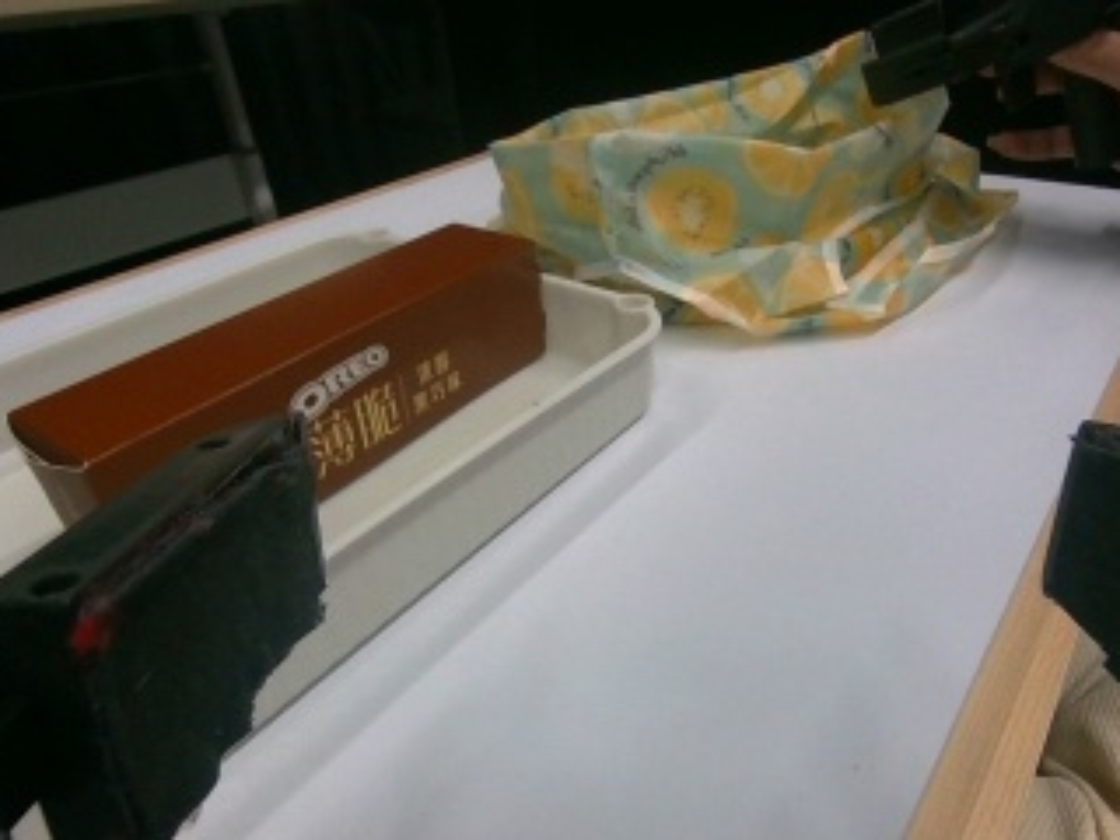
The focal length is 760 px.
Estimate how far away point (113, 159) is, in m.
1.73
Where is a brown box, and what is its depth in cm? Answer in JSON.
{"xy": [372, 351], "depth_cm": 26.6}
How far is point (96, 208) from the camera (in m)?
1.62
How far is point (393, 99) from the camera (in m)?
1.81
